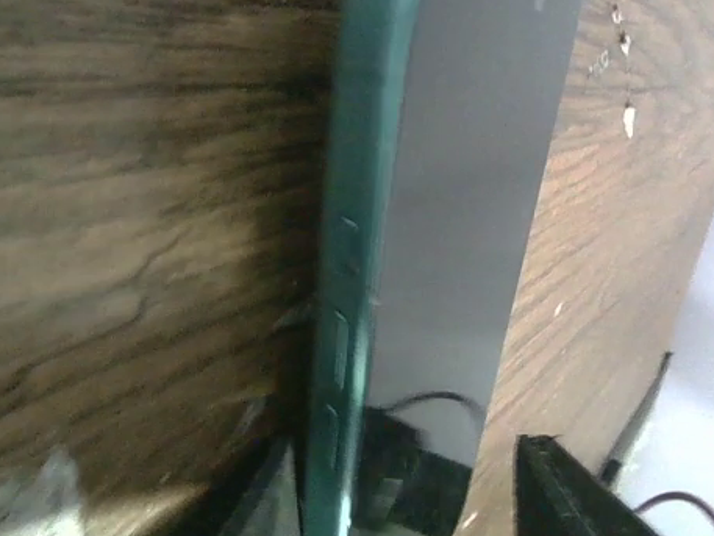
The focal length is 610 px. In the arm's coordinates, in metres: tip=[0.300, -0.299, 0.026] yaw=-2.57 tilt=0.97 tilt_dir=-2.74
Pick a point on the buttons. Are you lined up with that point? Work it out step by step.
Buttons: pixel (350, 249)
Where the gripper would land if lowered straight down: (384, 462)
Error right in the image ≈ -0.001 m
Error up in the image ≈ 0.040 m
Image right, in the arm's axes = (cos(yaw), sin(yaw)) = (cos(-2.57), sin(-2.57)) = (-0.841, -0.541)
Image up, in the arm's axes = (-sin(yaw), cos(yaw)) = (0.541, -0.841)
Move = error right × image right + error up × image up = -0.001 × (-0.841, -0.541) + 0.040 × (0.541, -0.841) = (0.022, -0.033) m
Goal = tip + move = (0.300, -0.299) + (0.022, -0.033) = (0.322, -0.332) m
Distance to move = √(0.022² + (-0.033)²) = 0.040 m
Lined up (within 0.02 m)? 0.040 ≥ 0.02, so no
